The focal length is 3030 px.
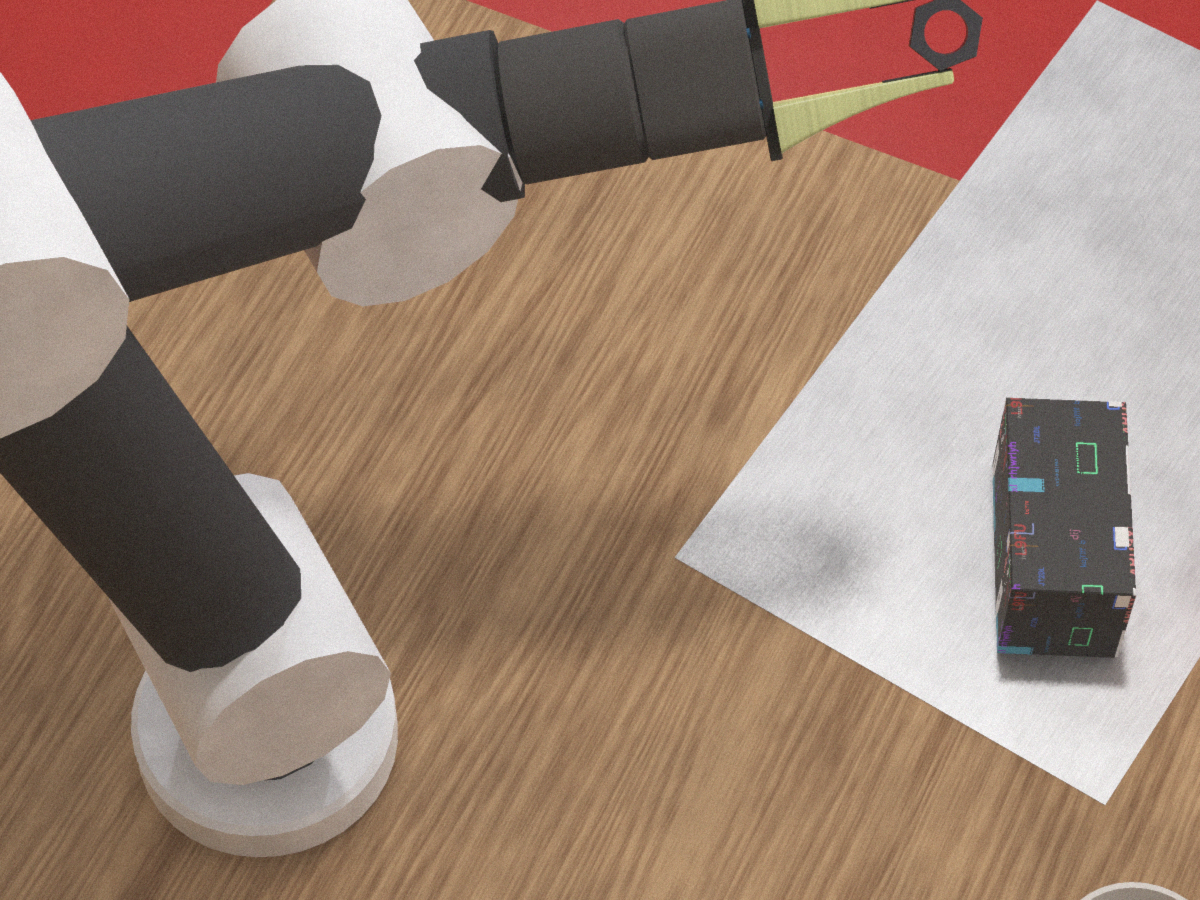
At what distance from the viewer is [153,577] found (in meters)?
1.400

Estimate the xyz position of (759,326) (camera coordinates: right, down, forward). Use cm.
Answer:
(9.6, -7.4, 181.7)

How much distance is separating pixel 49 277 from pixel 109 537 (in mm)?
228

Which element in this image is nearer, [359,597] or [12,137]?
[12,137]

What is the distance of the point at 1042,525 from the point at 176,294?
544 mm

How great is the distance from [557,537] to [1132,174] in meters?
0.440

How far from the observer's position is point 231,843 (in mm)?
1617

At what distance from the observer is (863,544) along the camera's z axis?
1.736 metres

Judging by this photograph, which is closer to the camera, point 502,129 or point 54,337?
point 54,337

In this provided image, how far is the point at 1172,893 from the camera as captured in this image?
1537 millimetres

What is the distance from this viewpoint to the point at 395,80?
1425 millimetres

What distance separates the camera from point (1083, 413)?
169.6 cm

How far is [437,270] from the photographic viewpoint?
148.1 centimetres

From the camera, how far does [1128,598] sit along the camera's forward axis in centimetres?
163.8

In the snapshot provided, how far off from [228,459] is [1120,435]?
51.3cm

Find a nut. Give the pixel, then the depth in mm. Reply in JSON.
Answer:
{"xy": [960, 53], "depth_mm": 1441}

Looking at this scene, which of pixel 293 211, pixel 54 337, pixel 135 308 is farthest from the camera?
pixel 135 308

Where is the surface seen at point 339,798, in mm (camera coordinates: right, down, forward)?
(-139, 186, 1613)
